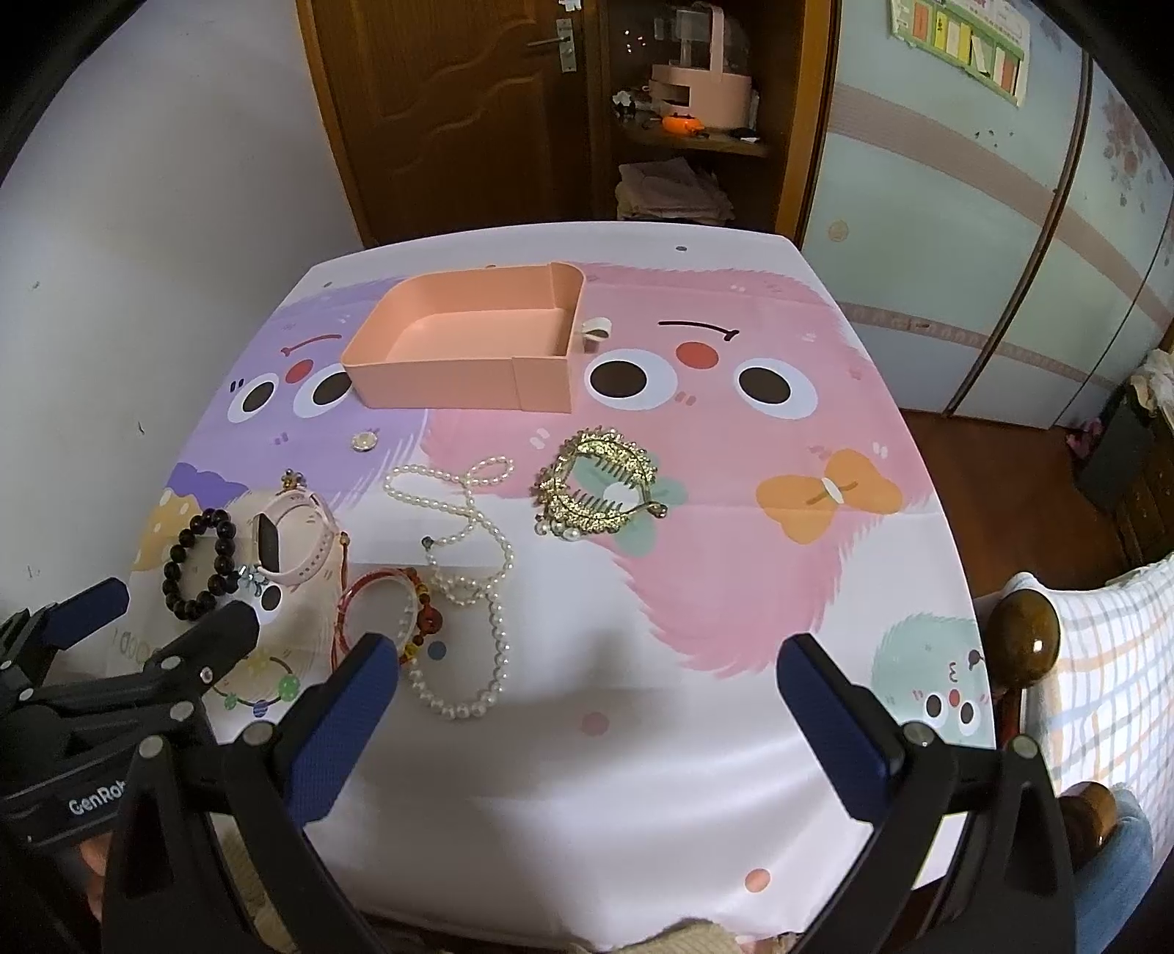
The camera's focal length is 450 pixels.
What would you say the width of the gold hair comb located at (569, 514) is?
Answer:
7.5 cm
